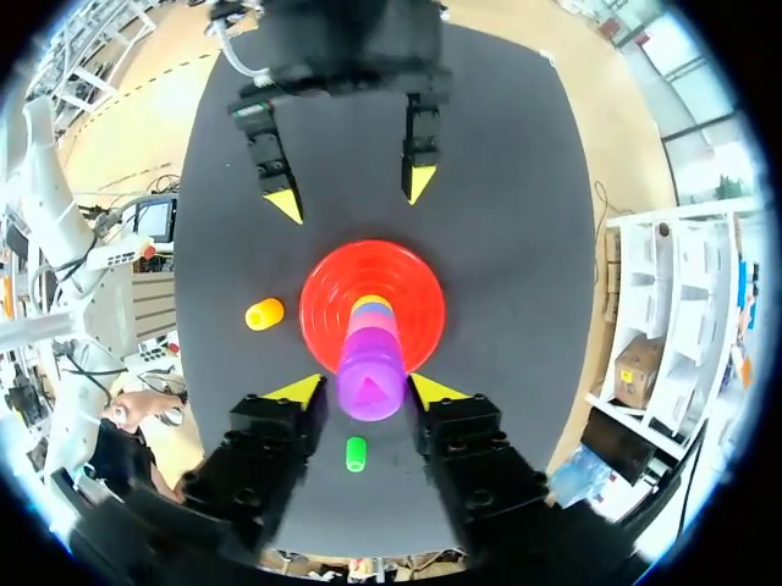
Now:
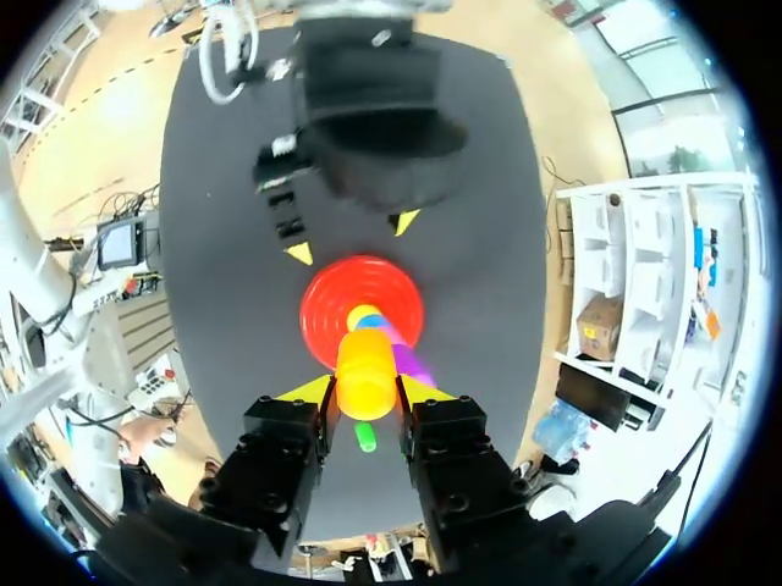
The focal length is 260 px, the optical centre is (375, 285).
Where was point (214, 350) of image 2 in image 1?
[209, 326]
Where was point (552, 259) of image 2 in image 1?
[598, 292]
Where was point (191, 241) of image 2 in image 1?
[205, 210]
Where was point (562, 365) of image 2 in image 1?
[593, 409]
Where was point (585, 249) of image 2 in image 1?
[632, 285]
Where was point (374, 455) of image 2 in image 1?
[364, 477]
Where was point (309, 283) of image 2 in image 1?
[314, 266]
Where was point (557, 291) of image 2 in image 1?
[599, 327]
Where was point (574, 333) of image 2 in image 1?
[611, 376]
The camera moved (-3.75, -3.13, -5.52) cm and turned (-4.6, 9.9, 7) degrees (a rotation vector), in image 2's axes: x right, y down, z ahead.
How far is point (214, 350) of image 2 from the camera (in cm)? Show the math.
Same point in image 1: (209, 326)
Lens distortion: too large to triangulate
Estimated depth ≈ 32.6 cm
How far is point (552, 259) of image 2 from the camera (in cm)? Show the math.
Same point in image 1: (598, 292)
Lens distortion: too large to triangulate
Estimated depth ≈ 127.1 cm
